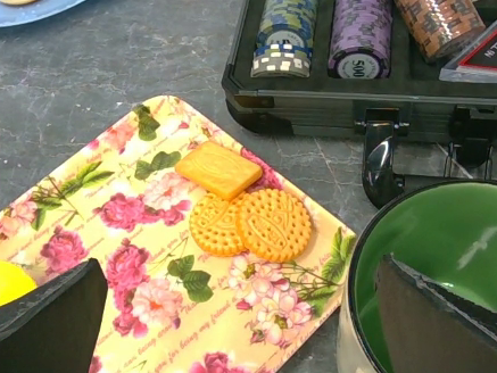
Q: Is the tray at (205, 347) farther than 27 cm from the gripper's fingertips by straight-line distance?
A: no
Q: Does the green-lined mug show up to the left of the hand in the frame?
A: no
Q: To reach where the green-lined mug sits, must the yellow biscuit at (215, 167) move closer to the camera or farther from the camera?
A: closer
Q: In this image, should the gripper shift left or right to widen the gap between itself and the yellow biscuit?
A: right
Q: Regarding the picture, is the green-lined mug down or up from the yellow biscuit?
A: down
